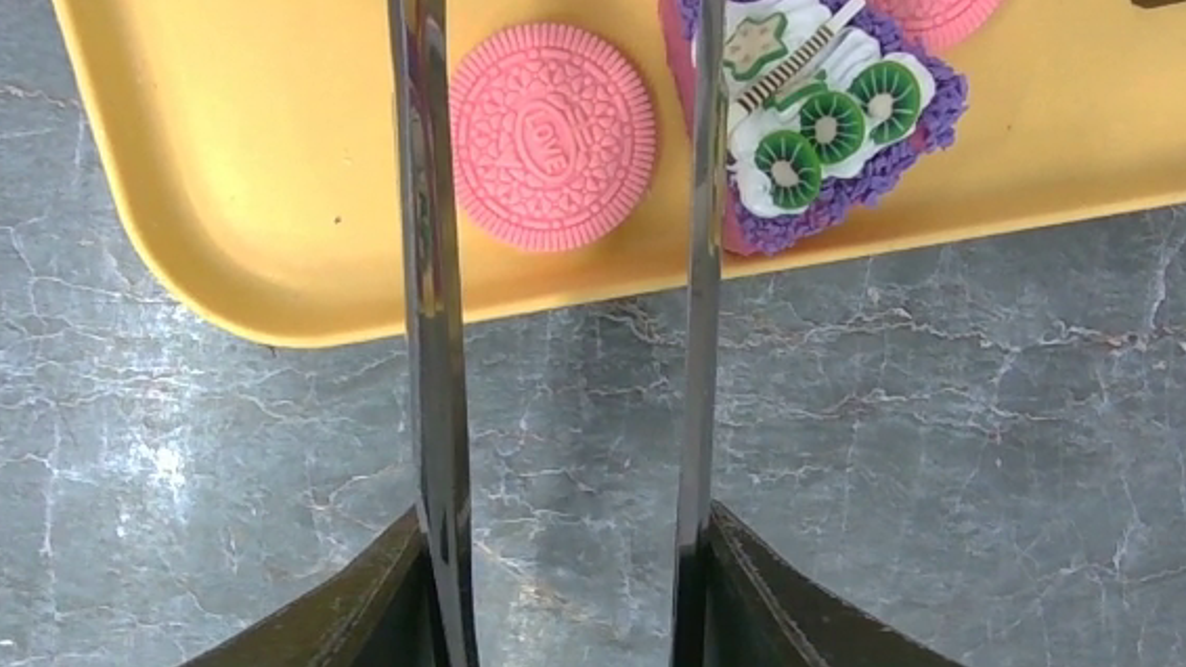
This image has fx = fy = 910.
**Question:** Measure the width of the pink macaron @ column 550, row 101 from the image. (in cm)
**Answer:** Approx. 4.1 centimetres.

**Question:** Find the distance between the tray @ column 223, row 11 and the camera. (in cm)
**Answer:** Approx. 17.5 centimetres.

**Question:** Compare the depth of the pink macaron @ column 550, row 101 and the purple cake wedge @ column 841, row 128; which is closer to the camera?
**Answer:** The purple cake wedge.

